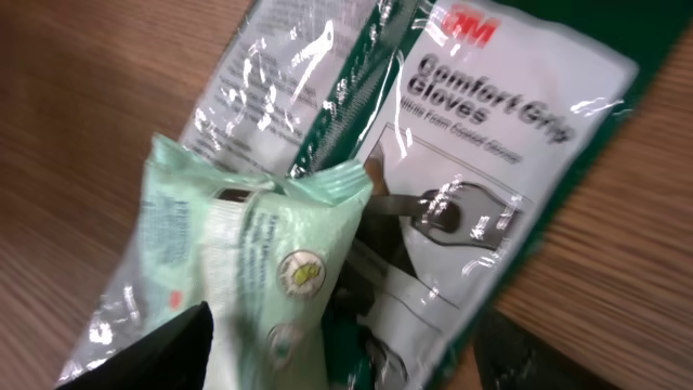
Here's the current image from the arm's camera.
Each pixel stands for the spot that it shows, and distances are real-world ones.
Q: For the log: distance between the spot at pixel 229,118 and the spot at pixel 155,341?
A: Just about 9.2 cm.
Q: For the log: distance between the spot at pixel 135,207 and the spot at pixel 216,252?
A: Just about 9.2 cm.
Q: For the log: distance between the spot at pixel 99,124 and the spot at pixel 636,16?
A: Just about 22.8 cm.
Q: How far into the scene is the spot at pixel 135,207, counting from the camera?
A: Maybe 16.9 cm.
